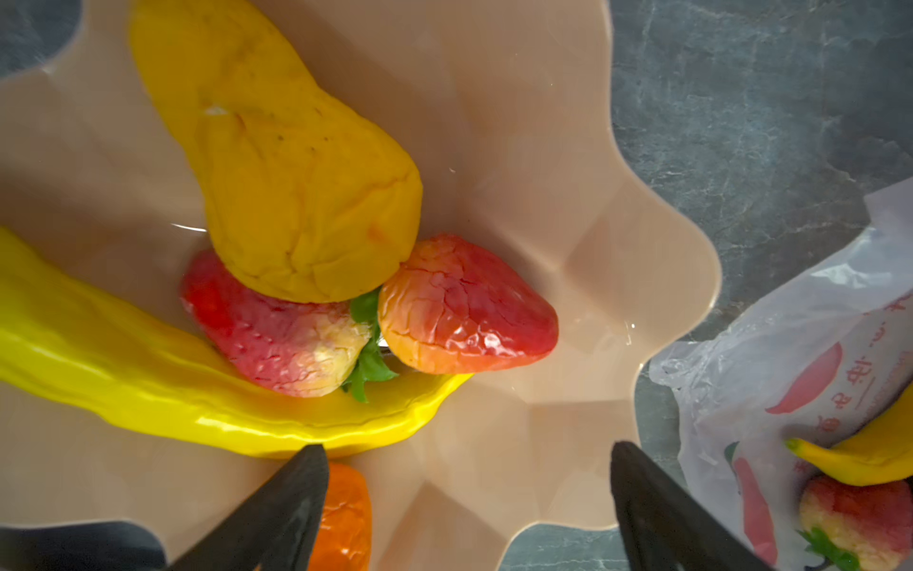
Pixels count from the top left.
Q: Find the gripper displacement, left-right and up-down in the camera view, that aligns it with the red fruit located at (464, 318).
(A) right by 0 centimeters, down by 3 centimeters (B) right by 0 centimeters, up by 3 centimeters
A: (B) right by 0 centimeters, up by 3 centimeters
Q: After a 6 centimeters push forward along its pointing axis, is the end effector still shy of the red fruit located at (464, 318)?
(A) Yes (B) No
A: (B) No
